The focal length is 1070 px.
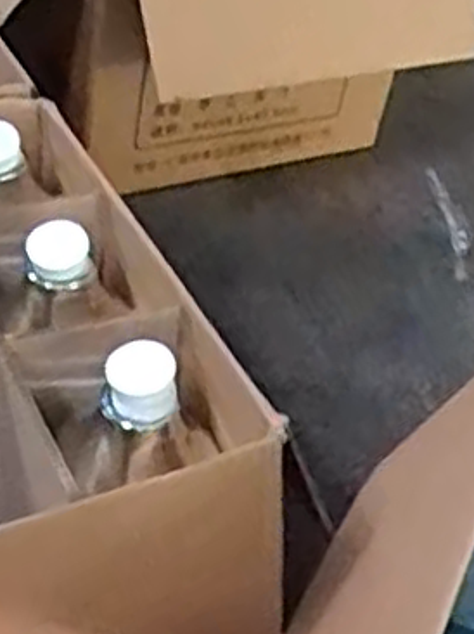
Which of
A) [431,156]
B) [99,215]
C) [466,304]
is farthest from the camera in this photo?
[431,156]

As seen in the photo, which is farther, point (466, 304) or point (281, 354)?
point (466, 304)

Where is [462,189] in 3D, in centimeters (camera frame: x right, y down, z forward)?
(34.3, -19.4, 162.9)

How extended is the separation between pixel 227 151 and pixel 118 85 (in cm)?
22.8

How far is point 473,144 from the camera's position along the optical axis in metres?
1.728

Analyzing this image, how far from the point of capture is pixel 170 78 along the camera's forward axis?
1285mm

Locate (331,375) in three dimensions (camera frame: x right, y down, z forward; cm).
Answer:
(11.2, 6.8, 128.0)

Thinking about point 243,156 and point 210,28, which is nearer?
point 210,28

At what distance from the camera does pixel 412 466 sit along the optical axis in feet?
2.619

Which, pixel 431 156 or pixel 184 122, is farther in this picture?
pixel 431 156

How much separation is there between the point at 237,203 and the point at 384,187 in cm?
23.9

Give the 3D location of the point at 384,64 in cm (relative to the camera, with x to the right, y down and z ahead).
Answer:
(19.6, -33.4, 141.5)

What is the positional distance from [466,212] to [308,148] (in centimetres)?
25.2

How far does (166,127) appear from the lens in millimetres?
1355

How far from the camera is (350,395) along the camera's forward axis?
1.266 metres

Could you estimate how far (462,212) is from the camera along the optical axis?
1.581 m

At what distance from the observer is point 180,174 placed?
147.4cm

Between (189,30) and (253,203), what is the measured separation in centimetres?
27.9

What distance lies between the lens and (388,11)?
1375 millimetres

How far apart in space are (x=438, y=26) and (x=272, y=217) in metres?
0.334

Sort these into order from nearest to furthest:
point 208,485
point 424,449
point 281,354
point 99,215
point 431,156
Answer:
point 208,485 → point 424,449 → point 99,215 → point 281,354 → point 431,156

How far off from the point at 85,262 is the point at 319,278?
0.663 m

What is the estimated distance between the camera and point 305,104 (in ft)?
4.796
